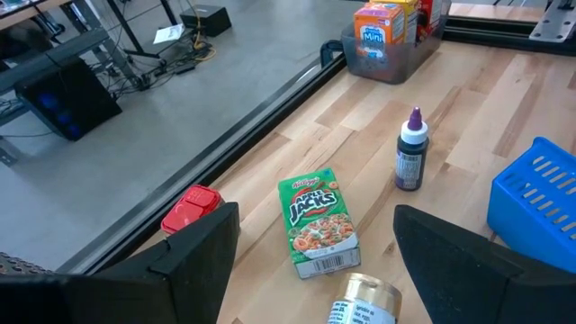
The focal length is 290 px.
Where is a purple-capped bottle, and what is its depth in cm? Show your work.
Location: (411, 157)
Edges: (396, 146), (427, 151)
Span in pixels = √((427 - 396)² + (151 - 146)²) = 31 px
Real span ≈ 3.4 cm
Depth = focal length · real span / span in pixels = 290 · 3.4 / 31 = 31.8 cm
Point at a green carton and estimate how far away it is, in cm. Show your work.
Location: (317, 194)
Edges: (304, 174), (331, 272)
Span in pixels = √((331 - 304)² + (272 - 174)²) = 102 px
Real span ≈ 12.3 cm
Depth = focal length · real span / span in pixels = 290 · 12.3 / 102 = 35.0 cm
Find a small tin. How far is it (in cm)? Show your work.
Location: (365, 301)
Edges: (336, 298), (401, 298)
Span in pixels = 401 - 336 = 65 px
Real span ≈ 5.8 cm
Depth = focal length · real span / span in pixels = 290 · 5.8 / 65 = 25.9 cm
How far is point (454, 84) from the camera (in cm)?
50.5
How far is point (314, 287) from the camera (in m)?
0.32
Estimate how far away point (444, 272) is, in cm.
7.8
